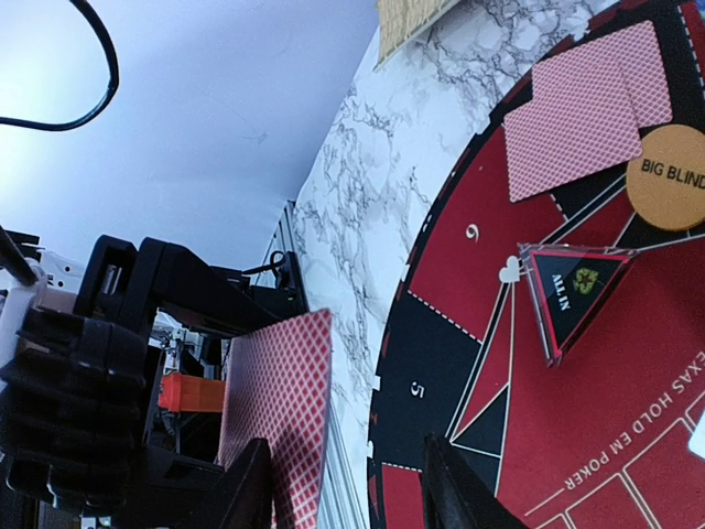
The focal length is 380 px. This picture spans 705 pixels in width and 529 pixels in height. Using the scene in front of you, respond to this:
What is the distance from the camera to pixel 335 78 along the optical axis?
1.698 feet

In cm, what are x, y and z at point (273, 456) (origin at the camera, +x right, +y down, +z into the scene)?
(-2.0, 5.7, 9.9)

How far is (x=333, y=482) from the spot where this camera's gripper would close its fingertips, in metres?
0.298

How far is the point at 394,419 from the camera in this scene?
274mm

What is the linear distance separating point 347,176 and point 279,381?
0.359 meters

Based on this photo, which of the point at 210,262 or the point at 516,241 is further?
the point at 210,262

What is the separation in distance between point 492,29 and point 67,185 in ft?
2.157

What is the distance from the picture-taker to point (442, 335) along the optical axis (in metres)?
0.247

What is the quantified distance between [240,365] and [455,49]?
30.1cm

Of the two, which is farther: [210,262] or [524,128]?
[210,262]

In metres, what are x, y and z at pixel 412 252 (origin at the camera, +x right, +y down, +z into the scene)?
(0.054, -0.007, 0.296)

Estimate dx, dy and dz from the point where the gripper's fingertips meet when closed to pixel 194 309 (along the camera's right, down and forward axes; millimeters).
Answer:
(-55, -35, 36)

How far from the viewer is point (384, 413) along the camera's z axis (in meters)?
0.286

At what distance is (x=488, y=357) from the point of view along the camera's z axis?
20.6 cm

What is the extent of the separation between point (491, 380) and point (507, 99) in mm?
180

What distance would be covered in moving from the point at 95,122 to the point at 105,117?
0.066 ft

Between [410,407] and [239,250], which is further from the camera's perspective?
[239,250]

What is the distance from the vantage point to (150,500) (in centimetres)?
10.2

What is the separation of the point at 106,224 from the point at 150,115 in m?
0.235

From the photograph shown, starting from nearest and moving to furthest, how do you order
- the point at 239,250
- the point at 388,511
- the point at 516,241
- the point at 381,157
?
the point at 516,241, the point at 388,511, the point at 381,157, the point at 239,250

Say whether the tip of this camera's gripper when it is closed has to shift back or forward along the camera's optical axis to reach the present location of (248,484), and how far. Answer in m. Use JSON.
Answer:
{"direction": "back", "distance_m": 0.024}

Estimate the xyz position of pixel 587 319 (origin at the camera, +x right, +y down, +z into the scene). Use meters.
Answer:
(0.114, 0.027, 0.151)

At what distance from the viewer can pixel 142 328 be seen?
0.118 meters

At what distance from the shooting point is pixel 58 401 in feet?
0.140

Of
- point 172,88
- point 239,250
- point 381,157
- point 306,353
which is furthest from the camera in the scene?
point 239,250

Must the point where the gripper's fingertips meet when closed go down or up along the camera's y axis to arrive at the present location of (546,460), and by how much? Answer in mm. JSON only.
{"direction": "down", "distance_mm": 47}

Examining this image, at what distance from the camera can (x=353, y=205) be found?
1.369 feet
